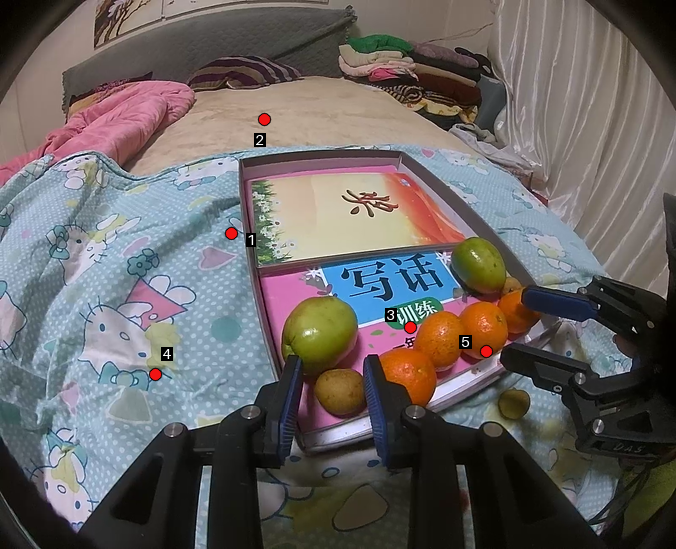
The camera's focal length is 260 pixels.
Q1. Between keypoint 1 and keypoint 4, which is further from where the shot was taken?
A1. Keypoint 1.

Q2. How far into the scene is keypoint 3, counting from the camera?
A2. 17.9 centimeters.

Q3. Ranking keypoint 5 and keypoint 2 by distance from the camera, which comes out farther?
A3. Keypoint 2.

